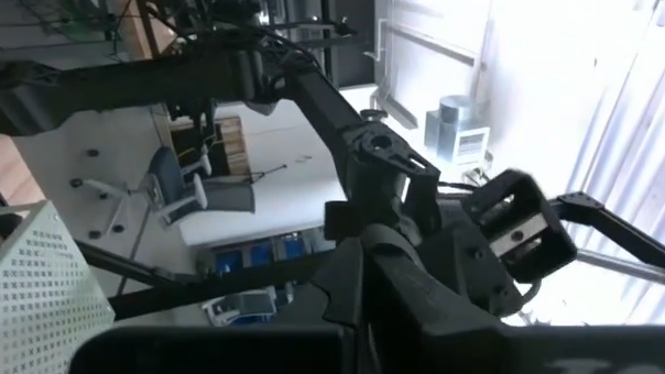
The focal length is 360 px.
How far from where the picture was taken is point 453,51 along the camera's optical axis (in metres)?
3.317

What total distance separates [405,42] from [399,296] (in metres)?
4.572

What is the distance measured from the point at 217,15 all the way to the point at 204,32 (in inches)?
129.53

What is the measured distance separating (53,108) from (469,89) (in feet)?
10.566

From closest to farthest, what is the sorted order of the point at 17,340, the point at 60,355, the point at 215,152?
the point at 17,340, the point at 60,355, the point at 215,152

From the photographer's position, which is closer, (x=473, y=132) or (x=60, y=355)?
(x=60, y=355)

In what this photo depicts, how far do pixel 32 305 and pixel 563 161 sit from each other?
2.656 m

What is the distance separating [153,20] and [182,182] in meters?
1.359

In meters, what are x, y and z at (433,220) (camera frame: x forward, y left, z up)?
(0.269, -0.076, -0.025)

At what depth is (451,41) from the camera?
10.977 feet

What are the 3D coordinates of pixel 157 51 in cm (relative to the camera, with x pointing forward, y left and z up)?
(172.1, 84.7, 65.9)

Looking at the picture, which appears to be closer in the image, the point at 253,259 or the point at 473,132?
the point at 473,132

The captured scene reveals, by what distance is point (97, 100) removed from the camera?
1.345 ft

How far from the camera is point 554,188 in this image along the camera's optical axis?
241.1 cm

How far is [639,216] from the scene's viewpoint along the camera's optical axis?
145.4 centimetres

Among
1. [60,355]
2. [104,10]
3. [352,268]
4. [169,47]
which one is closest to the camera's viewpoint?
[352,268]

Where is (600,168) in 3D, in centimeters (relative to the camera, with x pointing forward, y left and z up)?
(156.3, -118.6, 8.0)

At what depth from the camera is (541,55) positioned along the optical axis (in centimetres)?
235.2

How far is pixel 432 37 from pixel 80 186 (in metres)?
3.370

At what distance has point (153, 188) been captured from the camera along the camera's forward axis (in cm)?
254.6

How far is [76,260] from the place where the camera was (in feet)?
1.546

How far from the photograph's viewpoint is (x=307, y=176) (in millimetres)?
5328

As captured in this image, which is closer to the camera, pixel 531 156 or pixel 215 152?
pixel 531 156
